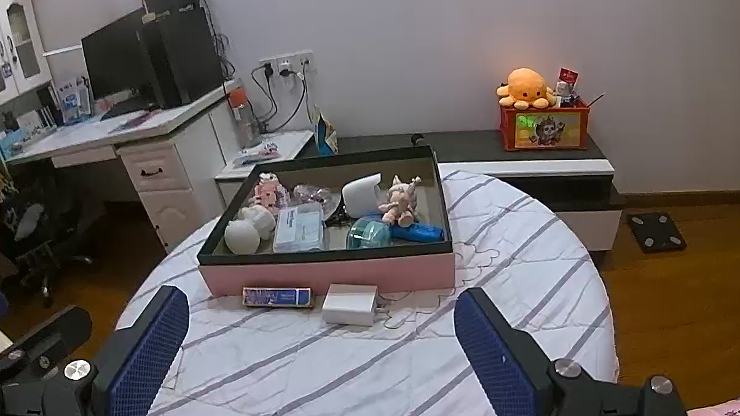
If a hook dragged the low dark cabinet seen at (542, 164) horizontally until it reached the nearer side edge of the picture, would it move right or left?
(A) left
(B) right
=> (B)
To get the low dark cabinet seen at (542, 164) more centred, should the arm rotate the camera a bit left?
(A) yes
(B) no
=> (B)
